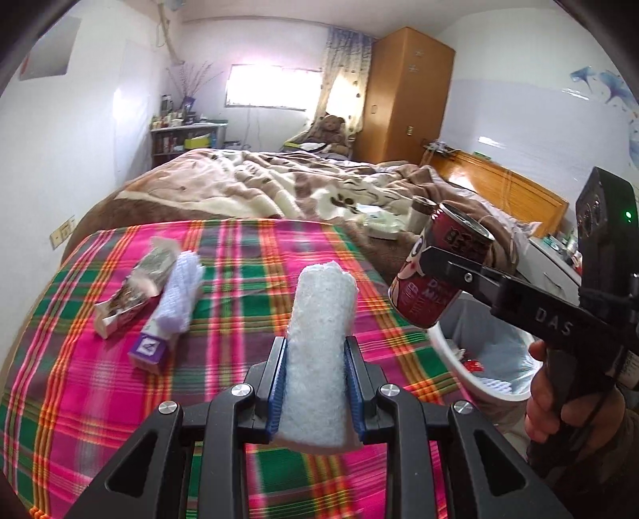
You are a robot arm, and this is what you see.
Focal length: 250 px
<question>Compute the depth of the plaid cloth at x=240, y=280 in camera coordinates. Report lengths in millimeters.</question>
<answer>327mm</answer>
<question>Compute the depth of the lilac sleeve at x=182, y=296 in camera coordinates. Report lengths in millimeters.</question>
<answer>223mm</answer>
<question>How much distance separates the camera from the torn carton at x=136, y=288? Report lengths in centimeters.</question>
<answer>23.7cm</answer>
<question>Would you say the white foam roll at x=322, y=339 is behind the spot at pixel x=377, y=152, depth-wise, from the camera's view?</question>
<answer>no</answer>
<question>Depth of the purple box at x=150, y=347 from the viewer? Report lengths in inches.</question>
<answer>7.4in</answer>
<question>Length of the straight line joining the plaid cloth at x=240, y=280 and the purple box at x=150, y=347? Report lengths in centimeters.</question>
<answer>16.2cm</answer>
